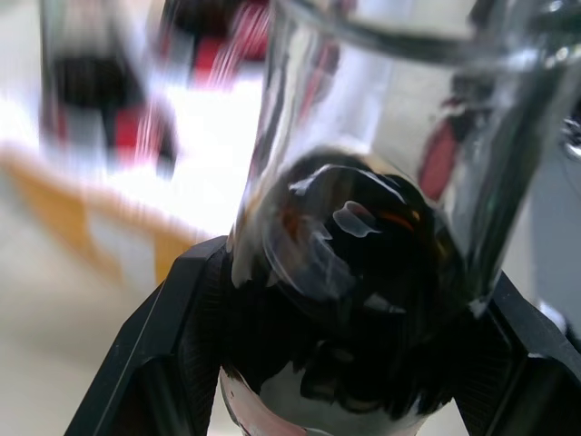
As far as I can tell, the spot at x=246, y=401 is 69 mm from the camera.
In camera coordinates, the spot at x=443, y=394 has a depth of 67 mm.
From the lens, the spot at x=221, y=261 is about 75 mm away.
